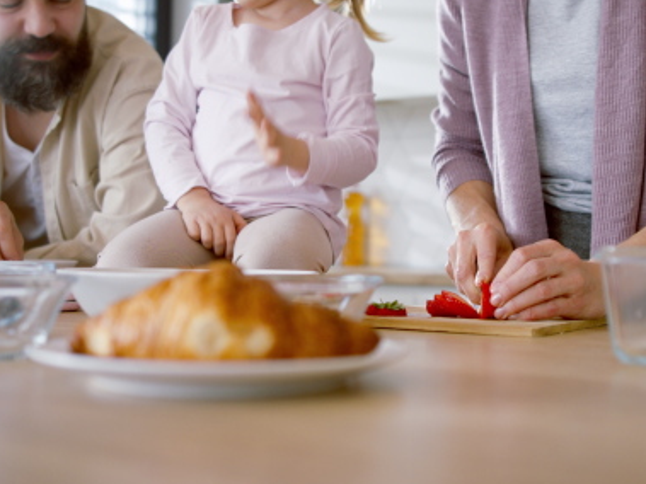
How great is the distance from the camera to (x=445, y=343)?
0.75 m

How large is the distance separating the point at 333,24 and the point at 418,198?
5.50ft

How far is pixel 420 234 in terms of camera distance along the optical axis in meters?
3.19

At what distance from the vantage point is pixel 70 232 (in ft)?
6.09

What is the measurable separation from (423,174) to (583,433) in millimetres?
2854

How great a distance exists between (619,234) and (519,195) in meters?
0.18

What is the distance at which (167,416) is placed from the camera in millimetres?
422

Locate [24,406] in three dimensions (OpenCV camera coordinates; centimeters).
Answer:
(-15, 8, 46)

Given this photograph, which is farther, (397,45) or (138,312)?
(397,45)

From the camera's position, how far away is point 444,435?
38 cm

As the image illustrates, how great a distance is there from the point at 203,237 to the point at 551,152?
60 cm

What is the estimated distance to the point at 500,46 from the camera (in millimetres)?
1495

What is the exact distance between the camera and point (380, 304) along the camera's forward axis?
3.30 feet

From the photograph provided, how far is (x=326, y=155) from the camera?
4.52 feet

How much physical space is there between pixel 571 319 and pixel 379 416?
59 cm

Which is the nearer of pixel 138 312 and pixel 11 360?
pixel 138 312

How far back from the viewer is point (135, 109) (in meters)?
1.84

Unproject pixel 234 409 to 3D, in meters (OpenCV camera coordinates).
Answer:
(-0.04, 0.08, 0.44)

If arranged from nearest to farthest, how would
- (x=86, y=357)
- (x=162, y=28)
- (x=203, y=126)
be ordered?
(x=86, y=357) < (x=203, y=126) < (x=162, y=28)

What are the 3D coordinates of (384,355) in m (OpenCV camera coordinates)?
(0.03, 0.06, 0.47)

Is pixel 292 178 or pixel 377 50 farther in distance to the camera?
pixel 377 50

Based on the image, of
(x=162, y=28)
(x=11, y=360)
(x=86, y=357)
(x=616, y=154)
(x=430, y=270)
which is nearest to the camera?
(x=86, y=357)

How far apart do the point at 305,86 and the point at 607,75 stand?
525 mm
